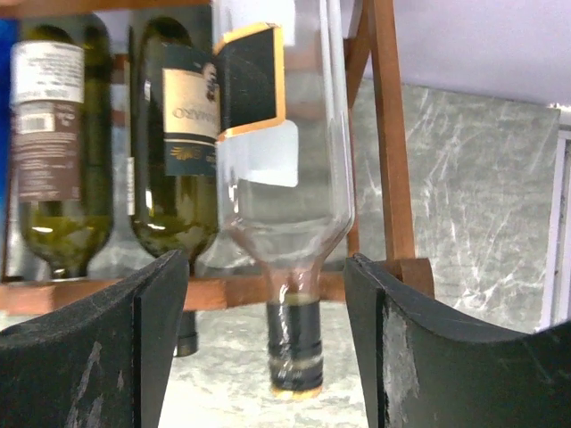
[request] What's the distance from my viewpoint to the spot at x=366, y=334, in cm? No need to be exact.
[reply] 11 centimeters
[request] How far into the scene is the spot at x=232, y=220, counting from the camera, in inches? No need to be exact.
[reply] 7 inches
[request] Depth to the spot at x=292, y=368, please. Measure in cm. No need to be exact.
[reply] 20 centimeters
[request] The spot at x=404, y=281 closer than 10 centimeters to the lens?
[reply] No
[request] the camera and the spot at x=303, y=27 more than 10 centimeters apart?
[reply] Yes
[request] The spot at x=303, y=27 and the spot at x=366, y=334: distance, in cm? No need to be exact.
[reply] 14 centimeters
